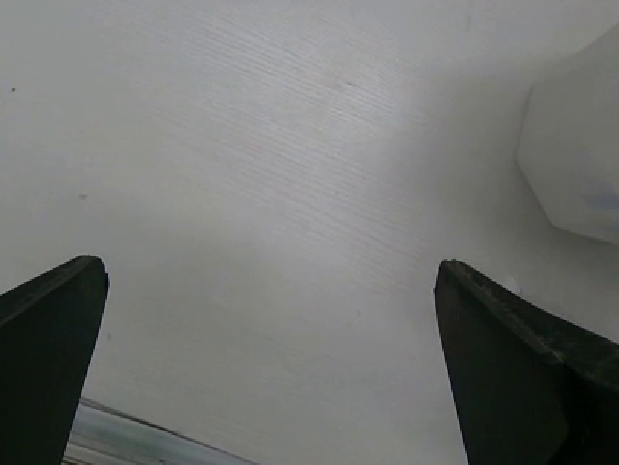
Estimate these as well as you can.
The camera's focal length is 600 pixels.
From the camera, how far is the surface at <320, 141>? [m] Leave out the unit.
0.460

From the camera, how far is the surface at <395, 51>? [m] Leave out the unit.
0.468

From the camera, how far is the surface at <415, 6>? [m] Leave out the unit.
0.470

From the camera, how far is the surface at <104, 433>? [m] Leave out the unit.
0.442

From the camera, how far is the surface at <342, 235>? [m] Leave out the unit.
0.463

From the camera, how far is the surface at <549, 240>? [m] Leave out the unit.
0.489

